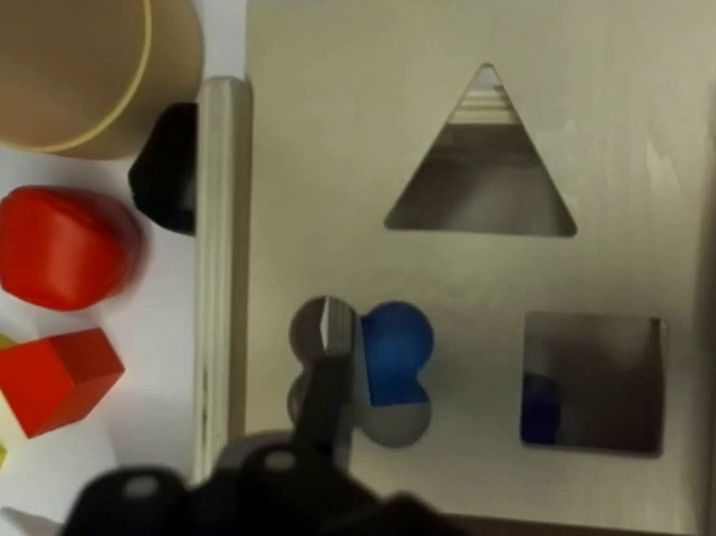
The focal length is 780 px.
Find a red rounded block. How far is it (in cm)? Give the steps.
Position in the image: (67, 233)
Endpoints: (62, 309), (72, 189)
Span in the image = sqrt((72 - 62)^2 + (309 - 189)^2) = 120 px
Physical span ≈ 5.0 cm
Distance = focal length * physical span / span in the image = 780 * 5.0 / 120 = 32.5 cm
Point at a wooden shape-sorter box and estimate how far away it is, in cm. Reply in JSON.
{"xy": [653, 121], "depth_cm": 17.1}
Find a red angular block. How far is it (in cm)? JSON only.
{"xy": [57, 371], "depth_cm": 31.6}
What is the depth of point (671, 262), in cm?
17.1
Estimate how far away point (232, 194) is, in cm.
17.8
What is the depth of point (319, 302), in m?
0.183
